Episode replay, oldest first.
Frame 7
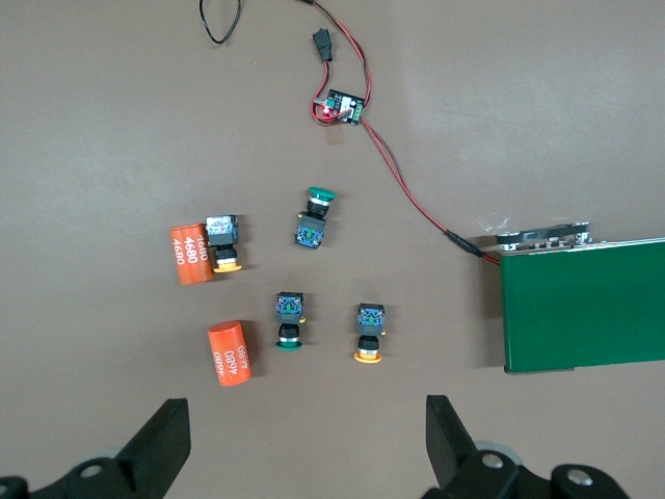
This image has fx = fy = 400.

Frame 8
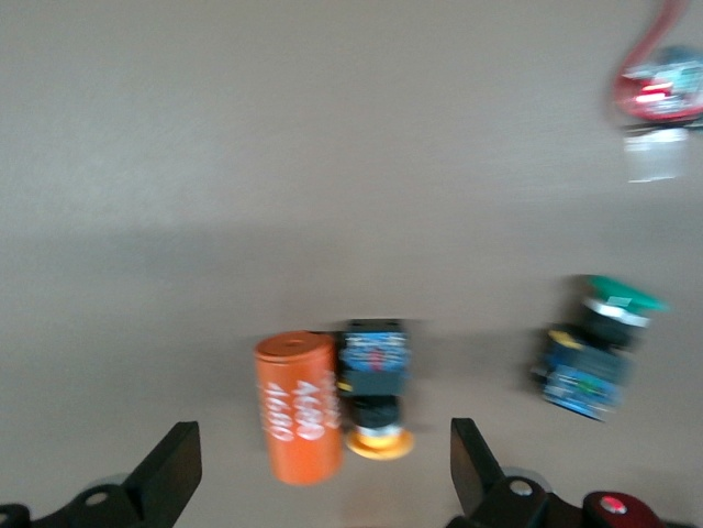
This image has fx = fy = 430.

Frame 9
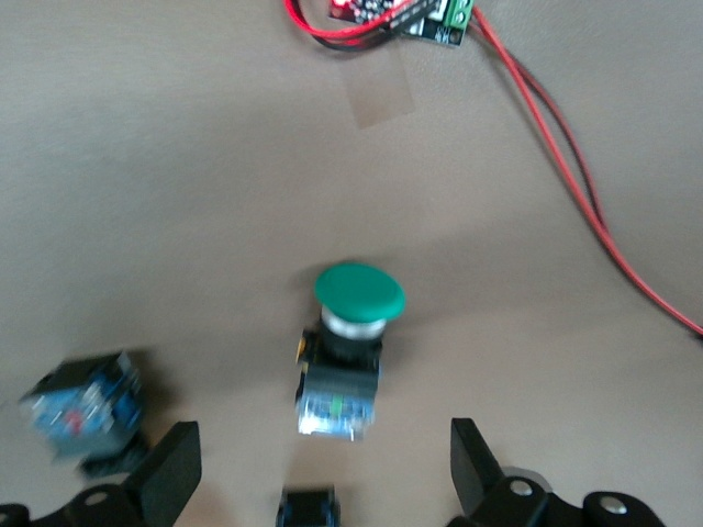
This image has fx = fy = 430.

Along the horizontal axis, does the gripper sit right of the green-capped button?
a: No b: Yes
a
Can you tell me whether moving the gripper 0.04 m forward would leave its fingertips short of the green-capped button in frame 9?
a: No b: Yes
a
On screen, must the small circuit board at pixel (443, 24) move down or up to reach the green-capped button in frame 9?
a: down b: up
a
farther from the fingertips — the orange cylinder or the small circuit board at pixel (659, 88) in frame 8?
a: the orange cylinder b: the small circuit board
b
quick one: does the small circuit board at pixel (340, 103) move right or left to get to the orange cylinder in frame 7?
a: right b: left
b
